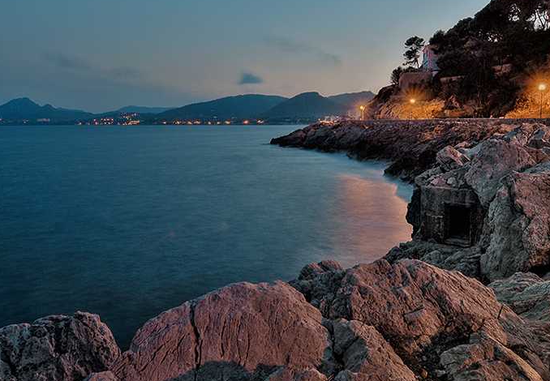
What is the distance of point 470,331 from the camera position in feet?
10.9

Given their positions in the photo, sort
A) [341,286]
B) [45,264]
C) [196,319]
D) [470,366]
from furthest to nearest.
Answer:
[45,264]
[341,286]
[196,319]
[470,366]

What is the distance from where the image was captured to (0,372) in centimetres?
402

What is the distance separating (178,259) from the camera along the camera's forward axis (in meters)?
11.0

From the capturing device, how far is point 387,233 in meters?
13.3

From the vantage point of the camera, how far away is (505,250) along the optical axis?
5656mm

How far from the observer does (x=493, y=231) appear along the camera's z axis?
6.13 m

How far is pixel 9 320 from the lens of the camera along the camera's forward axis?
7804mm

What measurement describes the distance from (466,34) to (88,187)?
48278 millimetres

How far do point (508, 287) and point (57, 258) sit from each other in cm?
1155

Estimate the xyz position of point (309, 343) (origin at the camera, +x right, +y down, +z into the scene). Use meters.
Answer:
(0.30, 1.29, 3.10)

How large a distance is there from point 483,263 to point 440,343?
11.5 ft

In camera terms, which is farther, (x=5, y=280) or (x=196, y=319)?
(x=5, y=280)

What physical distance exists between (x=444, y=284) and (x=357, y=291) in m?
0.96

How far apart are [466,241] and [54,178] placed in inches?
1143

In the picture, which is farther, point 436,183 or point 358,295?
point 436,183

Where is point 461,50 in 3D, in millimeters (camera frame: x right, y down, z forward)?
(22403, -16760, 40349)

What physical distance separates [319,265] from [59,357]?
427 cm

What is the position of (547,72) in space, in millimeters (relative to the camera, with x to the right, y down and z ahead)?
(22391, -9693, 27519)

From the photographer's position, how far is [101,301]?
27.6 ft

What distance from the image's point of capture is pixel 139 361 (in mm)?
3103

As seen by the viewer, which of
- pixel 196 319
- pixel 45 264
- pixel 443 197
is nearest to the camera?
pixel 196 319

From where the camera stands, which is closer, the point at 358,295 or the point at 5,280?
the point at 358,295
